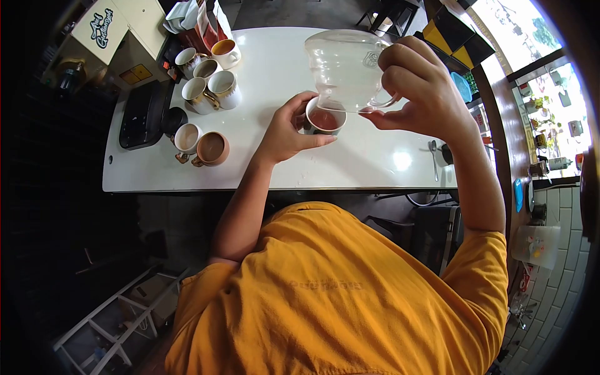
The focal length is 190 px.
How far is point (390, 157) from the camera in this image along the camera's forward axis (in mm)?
528

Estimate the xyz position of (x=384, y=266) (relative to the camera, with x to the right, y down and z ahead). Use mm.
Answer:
(111, 99, 230)

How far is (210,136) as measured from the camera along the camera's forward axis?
444 mm

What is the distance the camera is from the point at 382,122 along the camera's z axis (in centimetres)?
19.0

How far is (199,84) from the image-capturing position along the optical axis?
0.405 m

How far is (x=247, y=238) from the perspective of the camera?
0.347 meters

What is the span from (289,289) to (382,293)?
0.104 m

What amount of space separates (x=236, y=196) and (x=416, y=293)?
31.2 centimetres

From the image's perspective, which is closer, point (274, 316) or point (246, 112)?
point (274, 316)

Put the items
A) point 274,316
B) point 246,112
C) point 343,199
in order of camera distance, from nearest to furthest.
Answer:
point 274,316, point 246,112, point 343,199

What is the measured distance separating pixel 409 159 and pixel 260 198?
468 mm

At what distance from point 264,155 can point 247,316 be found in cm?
23.4

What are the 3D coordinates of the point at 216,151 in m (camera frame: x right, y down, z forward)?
(-0.232, -0.113, 0.475)

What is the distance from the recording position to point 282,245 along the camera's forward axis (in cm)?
28.9

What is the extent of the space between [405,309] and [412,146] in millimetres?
524

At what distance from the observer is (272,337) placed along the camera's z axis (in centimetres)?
14.0

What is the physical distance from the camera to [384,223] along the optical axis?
1305 mm

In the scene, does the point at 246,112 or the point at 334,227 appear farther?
the point at 246,112

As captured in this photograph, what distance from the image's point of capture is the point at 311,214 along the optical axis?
14.98 inches

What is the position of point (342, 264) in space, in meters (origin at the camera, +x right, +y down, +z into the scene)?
(0.052, 0.093, 0.236)

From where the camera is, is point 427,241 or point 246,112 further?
point 427,241

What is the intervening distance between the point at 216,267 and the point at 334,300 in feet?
0.689

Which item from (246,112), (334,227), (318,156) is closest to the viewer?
(334,227)
